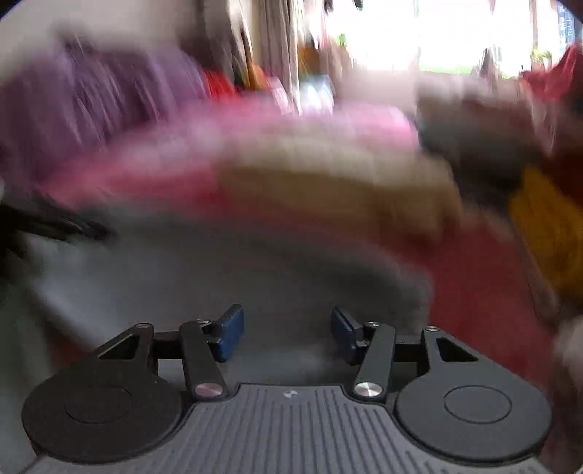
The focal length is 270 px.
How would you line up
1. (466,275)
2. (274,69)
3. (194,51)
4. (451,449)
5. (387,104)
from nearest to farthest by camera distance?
1. (451,449)
2. (466,275)
3. (194,51)
4. (274,69)
5. (387,104)

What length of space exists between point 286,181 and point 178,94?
0.735 metres

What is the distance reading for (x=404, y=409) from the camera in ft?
0.159

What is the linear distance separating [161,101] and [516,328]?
3.071ft

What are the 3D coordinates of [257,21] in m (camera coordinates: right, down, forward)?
(-0.265, -1.746, 1.529)

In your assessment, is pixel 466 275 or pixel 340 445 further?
pixel 466 275

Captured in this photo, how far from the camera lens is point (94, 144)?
553 mm

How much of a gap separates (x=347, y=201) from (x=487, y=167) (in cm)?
22.3

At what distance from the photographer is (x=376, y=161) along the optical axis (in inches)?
10.09

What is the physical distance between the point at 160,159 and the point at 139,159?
7.2cm

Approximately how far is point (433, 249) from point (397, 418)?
0.742 ft

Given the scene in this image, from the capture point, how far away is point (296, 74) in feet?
6.652

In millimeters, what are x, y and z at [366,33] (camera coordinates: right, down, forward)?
(801, -2329, 2178)

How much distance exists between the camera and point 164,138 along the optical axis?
2.048 feet

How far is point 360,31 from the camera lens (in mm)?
2182

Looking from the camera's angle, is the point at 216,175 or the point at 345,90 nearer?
the point at 216,175

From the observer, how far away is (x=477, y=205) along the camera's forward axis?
30.9 centimetres

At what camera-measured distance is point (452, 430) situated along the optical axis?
0.128ft

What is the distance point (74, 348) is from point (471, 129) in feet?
1.539

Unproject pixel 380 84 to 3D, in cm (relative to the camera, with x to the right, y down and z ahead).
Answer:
(97.5, -181.9, 249.2)

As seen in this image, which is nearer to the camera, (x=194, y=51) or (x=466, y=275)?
(x=466, y=275)

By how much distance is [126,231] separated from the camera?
0.259 m

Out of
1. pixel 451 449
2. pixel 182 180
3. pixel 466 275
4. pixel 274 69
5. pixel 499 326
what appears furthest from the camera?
pixel 274 69
